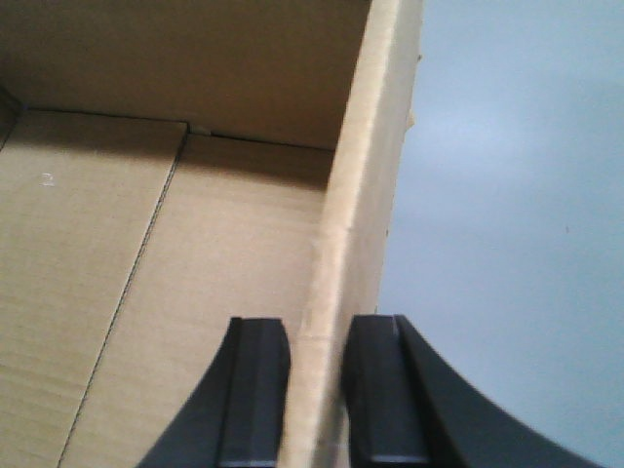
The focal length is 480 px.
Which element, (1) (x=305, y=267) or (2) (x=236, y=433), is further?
(1) (x=305, y=267)

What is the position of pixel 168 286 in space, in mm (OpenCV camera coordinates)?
(-90, 43, 303)

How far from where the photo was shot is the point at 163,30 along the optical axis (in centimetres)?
25.8

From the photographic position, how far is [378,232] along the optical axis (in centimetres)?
15.8

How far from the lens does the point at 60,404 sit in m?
0.290

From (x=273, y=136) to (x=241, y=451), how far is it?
0.275m

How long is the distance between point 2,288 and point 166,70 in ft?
0.588

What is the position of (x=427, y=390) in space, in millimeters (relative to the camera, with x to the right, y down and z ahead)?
(19, 28, 79)

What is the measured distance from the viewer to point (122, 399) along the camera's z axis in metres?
0.284

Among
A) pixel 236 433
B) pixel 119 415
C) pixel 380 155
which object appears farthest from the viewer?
pixel 119 415

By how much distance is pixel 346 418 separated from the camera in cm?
10.2

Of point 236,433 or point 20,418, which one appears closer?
point 236,433

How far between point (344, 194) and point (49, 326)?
10.98 inches

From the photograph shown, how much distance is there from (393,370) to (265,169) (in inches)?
10.01

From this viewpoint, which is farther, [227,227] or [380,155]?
[227,227]

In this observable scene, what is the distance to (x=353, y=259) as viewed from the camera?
0.109 m

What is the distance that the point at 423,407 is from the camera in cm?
7.8

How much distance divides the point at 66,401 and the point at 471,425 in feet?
0.952

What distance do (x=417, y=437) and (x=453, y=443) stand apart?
0.040 ft

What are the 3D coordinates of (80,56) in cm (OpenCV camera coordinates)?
(-14.5, -10.2, 30.3)

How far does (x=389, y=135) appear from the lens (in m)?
0.141

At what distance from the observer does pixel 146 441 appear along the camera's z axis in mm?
281

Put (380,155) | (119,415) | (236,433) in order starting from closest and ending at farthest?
(236,433), (380,155), (119,415)
